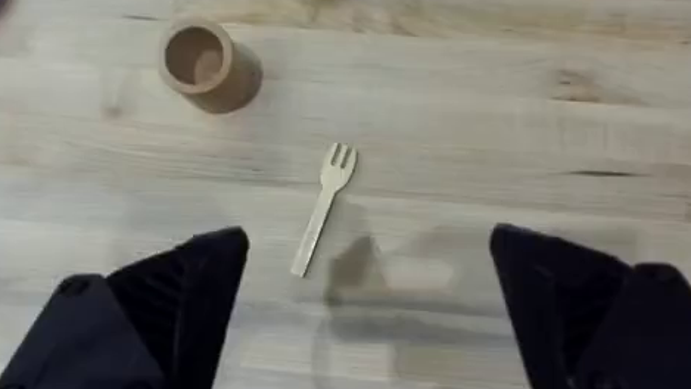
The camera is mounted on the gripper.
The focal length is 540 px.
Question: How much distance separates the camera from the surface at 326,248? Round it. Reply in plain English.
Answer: Approximately 0.43 m.

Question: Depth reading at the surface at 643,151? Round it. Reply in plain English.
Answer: That's 0.42 m.

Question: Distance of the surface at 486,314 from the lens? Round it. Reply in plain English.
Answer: 0.42 m from the camera.

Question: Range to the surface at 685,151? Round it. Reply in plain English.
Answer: 0.42 m from the camera.

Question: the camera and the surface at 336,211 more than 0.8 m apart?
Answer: No.

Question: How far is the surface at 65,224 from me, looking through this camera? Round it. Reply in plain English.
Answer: I'd say 0.45 m.

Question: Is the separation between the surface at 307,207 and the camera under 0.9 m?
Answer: Yes.

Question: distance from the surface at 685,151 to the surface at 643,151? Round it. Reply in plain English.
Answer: The distance is about 0.03 m.

